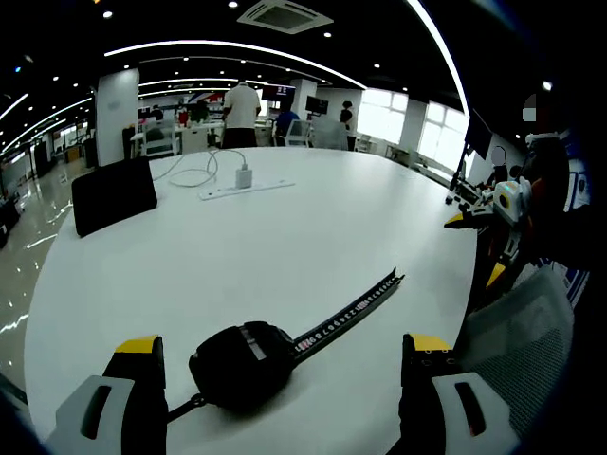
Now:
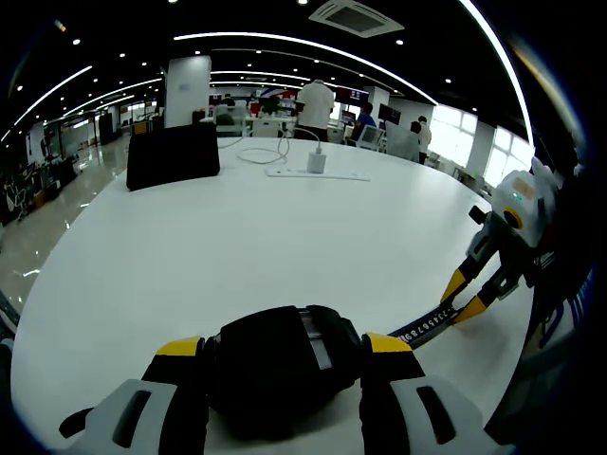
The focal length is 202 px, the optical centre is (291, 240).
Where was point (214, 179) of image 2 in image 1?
[154, 212]
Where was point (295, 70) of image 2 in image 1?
[222, 73]
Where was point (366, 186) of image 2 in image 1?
[294, 190]
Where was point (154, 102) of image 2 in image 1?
[85, 124]
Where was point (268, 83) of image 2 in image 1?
[195, 89]
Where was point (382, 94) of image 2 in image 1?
[309, 85]
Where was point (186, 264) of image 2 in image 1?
[152, 303]
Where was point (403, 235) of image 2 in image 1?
[330, 234]
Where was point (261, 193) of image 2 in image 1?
[198, 220]
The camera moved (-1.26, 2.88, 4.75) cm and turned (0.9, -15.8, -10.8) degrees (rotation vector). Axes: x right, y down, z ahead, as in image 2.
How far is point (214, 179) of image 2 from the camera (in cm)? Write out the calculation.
Match in image 1: (154, 212)
Lens distortion: too large to triangulate
Depth by eye ≈ 40.3 cm
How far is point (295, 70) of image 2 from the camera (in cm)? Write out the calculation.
Match in image 1: (222, 73)
Lens distortion: too large to triangulate
Depth by eye ≈ 454.2 cm
